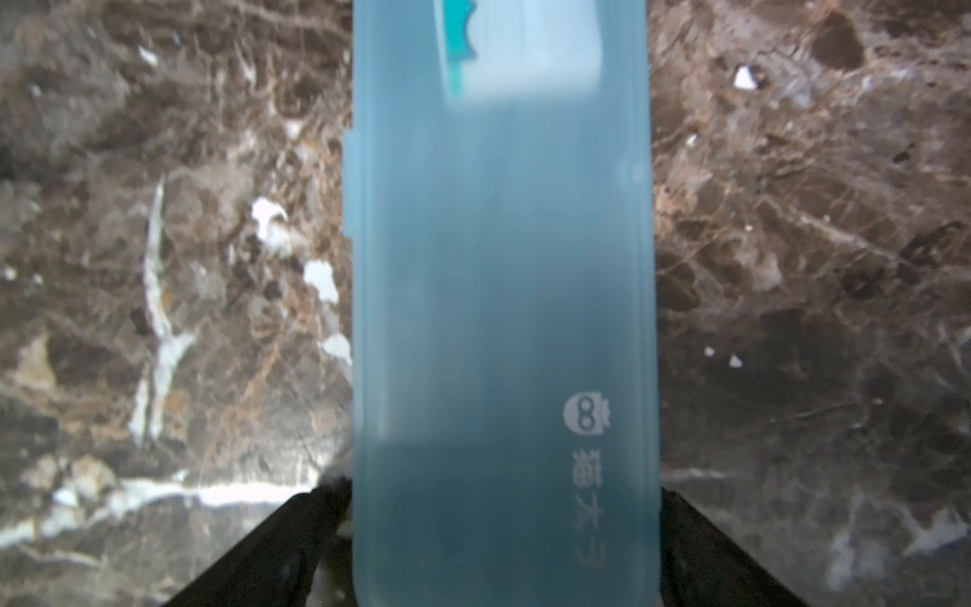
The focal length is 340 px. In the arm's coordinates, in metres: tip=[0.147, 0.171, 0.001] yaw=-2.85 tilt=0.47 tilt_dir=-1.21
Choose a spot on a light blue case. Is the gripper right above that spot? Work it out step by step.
Light blue case: pixel (497, 188)
Going straight down, the gripper lands at: (483, 500)
Error right in the image ~ 0.004 m
Error up in the image ~ 0.083 m
Image right, in the arm's axes = (cos(yaw), sin(yaw)) = (cos(-2.85), sin(-2.85)) = (-0.958, -0.287)
Image up, in the arm's axes = (-sin(yaw), cos(yaw)) = (0.287, -0.958)
Move = error right * image right + error up * image up = 0.004 * (-0.958, -0.287) + 0.083 * (0.287, -0.958) = (0.020, -0.081) m
Goal = tip + move = (0.147, 0.171) + (0.020, -0.081) = (0.167, 0.090) m
Length of the move = sqrt(0.020**2 + (-0.081)**2) = 0.083 m
Lined up (within 0.02 m)? 0.083 >= 0.02, so no
